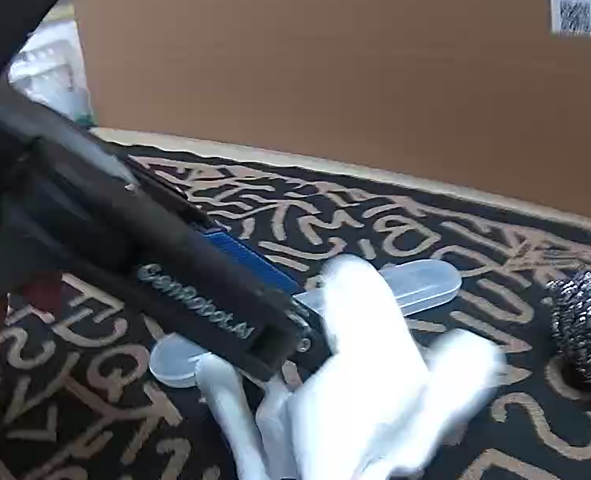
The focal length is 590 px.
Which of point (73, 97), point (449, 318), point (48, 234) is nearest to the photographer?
point (48, 234)

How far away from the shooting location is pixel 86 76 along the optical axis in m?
0.636

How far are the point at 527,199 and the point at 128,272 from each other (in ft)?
0.944

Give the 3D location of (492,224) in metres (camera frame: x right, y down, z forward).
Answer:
(0.129, -0.013, 0.377)

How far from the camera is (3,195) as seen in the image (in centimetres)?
12.3

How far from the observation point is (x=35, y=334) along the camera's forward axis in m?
0.320

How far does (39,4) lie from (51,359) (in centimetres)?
22.7

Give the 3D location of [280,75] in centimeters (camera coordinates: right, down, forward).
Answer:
(-1.3, -12.8, 44.6)

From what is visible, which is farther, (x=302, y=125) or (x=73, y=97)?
(x=73, y=97)

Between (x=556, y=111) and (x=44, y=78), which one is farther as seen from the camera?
(x=44, y=78)

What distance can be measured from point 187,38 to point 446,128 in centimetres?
25.7

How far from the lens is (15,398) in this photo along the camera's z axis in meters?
0.266

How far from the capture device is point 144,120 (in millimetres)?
588

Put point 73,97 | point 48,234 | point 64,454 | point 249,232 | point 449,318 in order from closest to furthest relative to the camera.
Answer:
point 48,234
point 64,454
point 449,318
point 249,232
point 73,97

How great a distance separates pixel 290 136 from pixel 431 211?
13.1 centimetres

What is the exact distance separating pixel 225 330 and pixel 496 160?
0.874 feet

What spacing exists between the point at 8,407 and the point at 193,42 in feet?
1.154

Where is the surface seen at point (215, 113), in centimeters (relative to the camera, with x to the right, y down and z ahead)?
(-7.1, -11.4, 51.3)

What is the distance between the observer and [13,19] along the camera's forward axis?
0.111 metres

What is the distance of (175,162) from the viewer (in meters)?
0.570

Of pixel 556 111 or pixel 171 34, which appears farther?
pixel 171 34

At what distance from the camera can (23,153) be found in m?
0.123

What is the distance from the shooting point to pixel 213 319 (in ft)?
0.469
